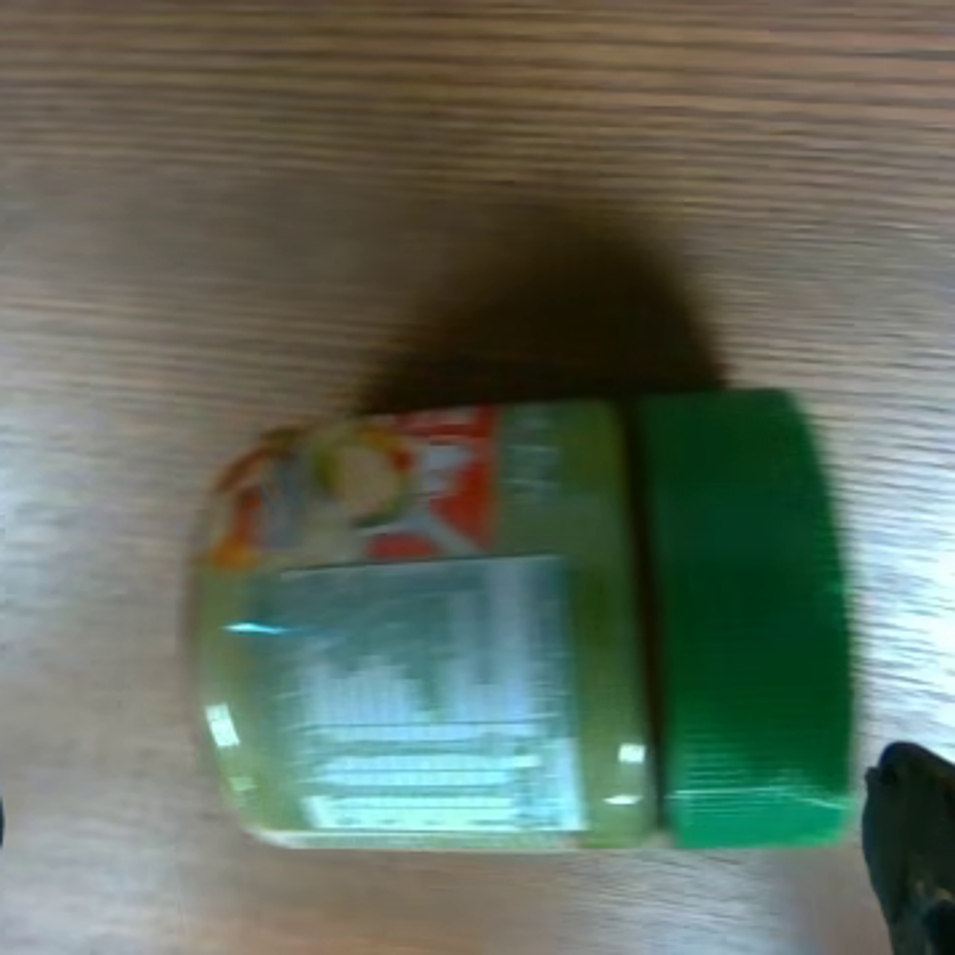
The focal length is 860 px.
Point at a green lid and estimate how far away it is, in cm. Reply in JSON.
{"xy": [757, 730], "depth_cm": 10.3}
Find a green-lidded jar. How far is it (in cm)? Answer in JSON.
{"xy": [457, 555], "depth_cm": 10.9}
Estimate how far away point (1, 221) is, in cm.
15.5
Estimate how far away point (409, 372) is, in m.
0.156
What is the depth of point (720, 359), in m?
0.146
